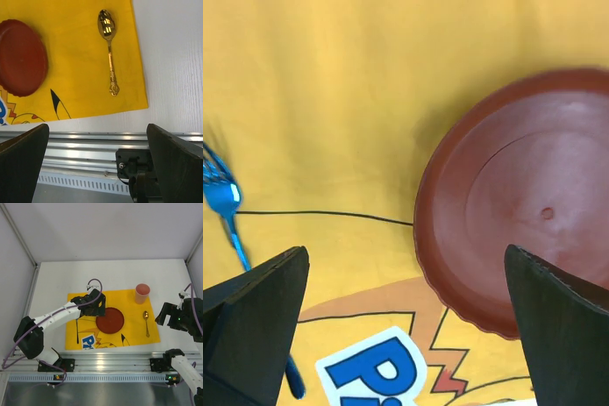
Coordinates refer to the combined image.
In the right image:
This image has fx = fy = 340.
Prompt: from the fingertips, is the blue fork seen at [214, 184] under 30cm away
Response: yep

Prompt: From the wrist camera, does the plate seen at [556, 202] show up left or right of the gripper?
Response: For the plate seen at [556, 202], it's right.

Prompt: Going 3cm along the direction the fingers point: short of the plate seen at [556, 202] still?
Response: yep

